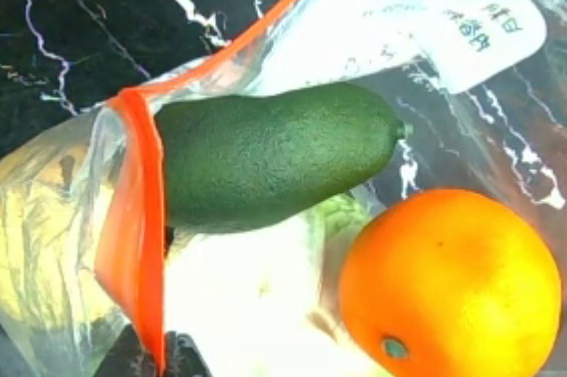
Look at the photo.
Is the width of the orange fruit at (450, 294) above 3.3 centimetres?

yes

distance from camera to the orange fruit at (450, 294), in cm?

24.6 centimetres.

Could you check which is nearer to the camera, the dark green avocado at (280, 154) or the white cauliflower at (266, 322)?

The dark green avocado.

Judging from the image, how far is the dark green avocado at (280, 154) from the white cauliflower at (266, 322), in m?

About 0.071 metres, straight-line.

